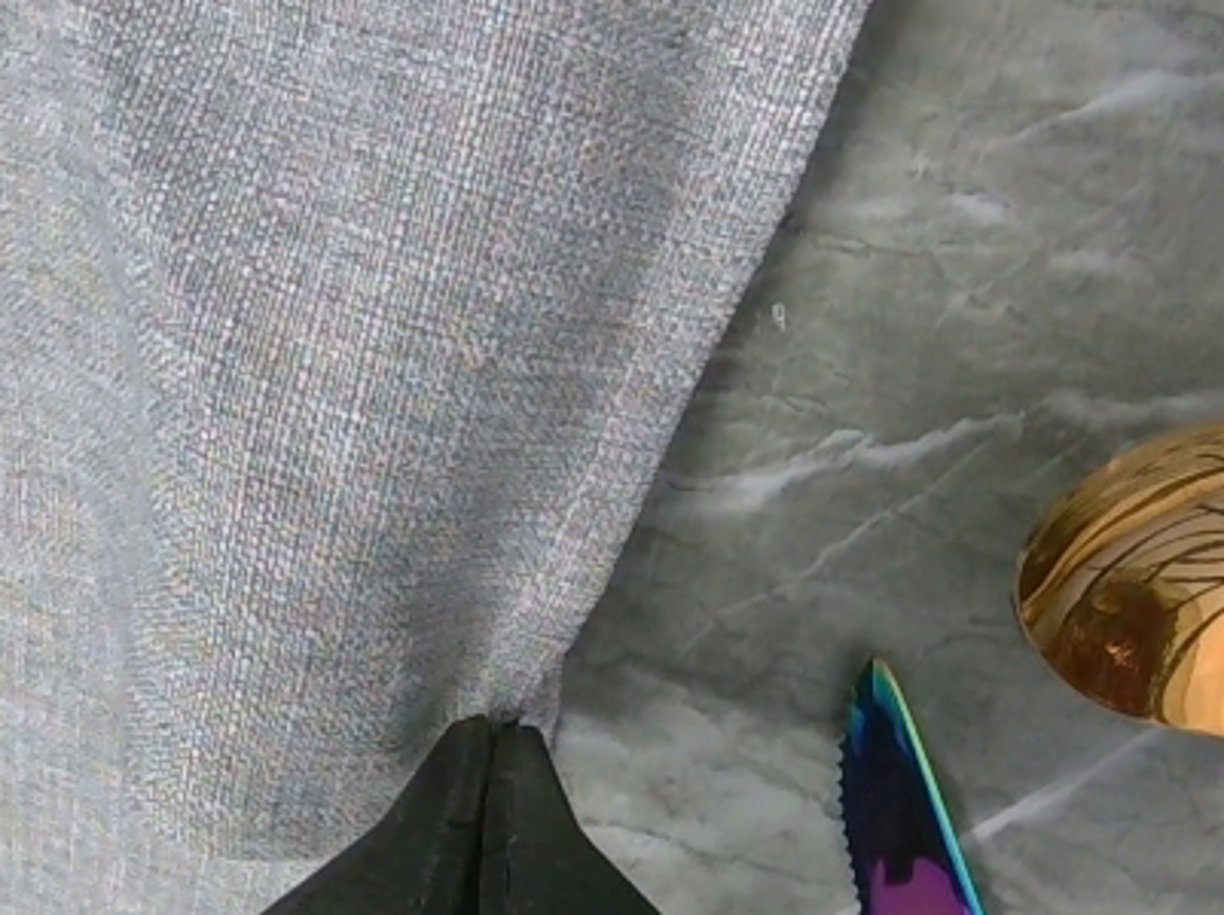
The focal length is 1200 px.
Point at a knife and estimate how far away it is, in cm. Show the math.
Pixel: (911, 858)
Edge pixels: (847, 841), (945, 808)
Size in pixels = sqrt((945 - 847)**2 + (841 - 808)**2) = 103 px
True size ~ 1.4 cm
Distance = focal length * true size / size in pixels = 1200 * 1.4 / 103 = 16.3 cm
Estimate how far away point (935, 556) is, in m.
0.15
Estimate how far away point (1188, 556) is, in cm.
11.4
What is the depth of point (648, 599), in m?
0.16
